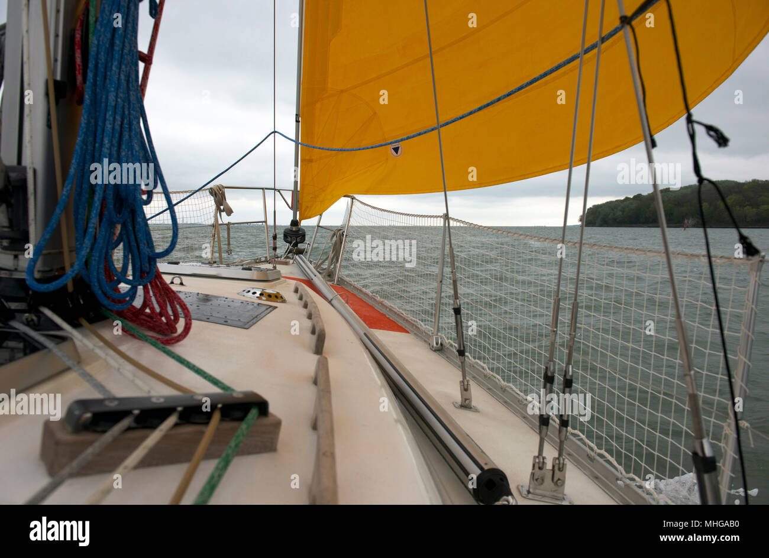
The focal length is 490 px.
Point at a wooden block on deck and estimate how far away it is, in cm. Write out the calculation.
Location: (160, 454)
Endpoints: (40, 452), (277, 435)
Size in pixels = √((277 - 40)² + (452 - 435)²) = 238 px
Actual size ≈ 31.0 cm
Distance from the camera = focal length · actual size / size in pixels = 490 · 31.0 / 238 = 63.8 cm
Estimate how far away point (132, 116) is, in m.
0.933
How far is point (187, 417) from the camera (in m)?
0.673
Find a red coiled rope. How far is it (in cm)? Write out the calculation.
Location: (158, 310)
Endpoints: (104, 265), (186, 335)
Size in pixels = √((186 - 104)² + (335 - 265)²) = 108 px
Actual size ≈ 23.3 cm
Distance from the camera = focal length · actual size / size in pixels = 490 · 23.3 / 108 = 105.7 cm
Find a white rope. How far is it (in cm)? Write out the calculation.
Location: (97, 350)
Endpoints: (40, 307), (151, 392)
Size in pixels = √((151 - 40)² + (392 - 307)²) = 140 px
Actual size ≈ 22.8 cm
Distance from the camera = focal length · actual size / size in pixels = 490 · 22.8 / 140 = 79.8 cm
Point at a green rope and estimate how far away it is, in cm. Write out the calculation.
Location: (169, 353)
Endpoints: (102, 310), (233, 389)
Size in pixels = √((233 - 102)² + (389 - 310)²) = 153 px
Actual size ≈ 25.9 cm
Distance from the camera = focal length · actual size / size in pixels = 490 · 25.9 / 153 = 82.9 cm
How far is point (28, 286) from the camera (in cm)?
88.2
